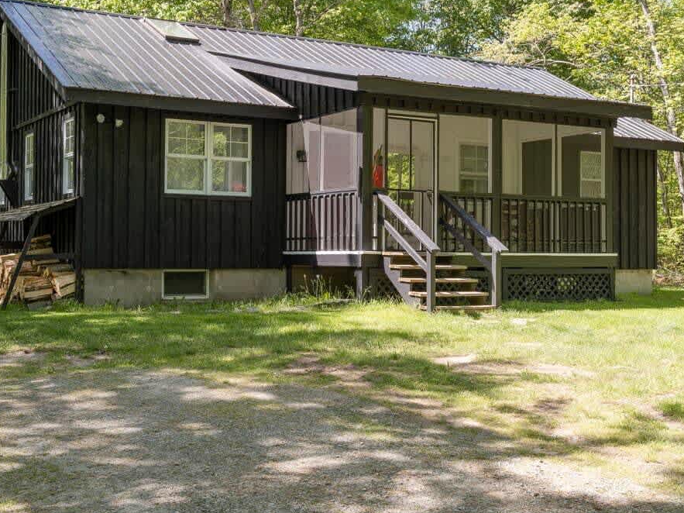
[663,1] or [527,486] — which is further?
[663,1]

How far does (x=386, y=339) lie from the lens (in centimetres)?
955

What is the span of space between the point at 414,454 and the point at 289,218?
10.4m

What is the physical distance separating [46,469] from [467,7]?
3311 centimetres

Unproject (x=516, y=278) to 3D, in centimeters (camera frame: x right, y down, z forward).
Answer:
(289, 36, 1497)

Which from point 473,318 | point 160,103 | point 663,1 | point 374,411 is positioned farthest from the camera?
point 663,1

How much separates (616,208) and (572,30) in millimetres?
9793

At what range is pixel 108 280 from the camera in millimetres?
13894

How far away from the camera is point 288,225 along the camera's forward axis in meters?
15.4

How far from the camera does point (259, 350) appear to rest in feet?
29.0

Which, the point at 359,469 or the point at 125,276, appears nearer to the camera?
the point at 359,469

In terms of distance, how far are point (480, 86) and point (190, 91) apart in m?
4.63

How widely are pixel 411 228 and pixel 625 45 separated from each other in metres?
16.6

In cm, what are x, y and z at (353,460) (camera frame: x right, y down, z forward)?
(6, 116, 512)

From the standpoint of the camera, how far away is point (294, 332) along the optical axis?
10010 millimetres

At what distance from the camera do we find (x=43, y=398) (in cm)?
667

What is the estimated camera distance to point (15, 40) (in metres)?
17.6

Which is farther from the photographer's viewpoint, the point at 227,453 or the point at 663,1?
the point at 663,1

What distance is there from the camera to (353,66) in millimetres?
17039

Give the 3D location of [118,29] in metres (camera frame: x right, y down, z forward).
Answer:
(-4.33, -4.40, 17.17)

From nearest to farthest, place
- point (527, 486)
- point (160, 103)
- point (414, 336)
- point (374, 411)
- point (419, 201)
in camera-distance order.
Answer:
point (527, 486) → point (374, 411) → point (414, 336) → point (160, 103) → point (419, 201)

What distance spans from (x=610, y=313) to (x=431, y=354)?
16.6 ft

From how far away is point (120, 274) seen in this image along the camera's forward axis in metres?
14.0
